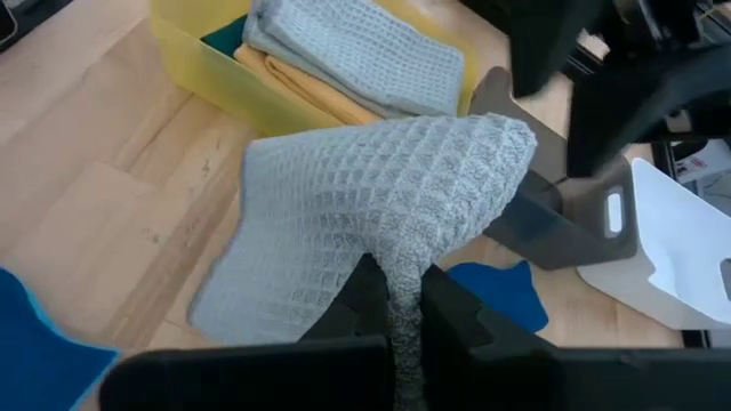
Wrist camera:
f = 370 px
From the viewpoint of this shot, is the point at column 283, row 224 under 7 cm away?
no

Which sits closer to the camera, the point at column 569, row 315 or the point at column 47, row 158, in this frame?
the point at column 47, row 158

Depth estimate for the point at column 314, row 180, please. Roughly is fine.
13 cm

In this picture, how far from the camera is the point at column 556, row 309? Roughly is fine.
38 cm

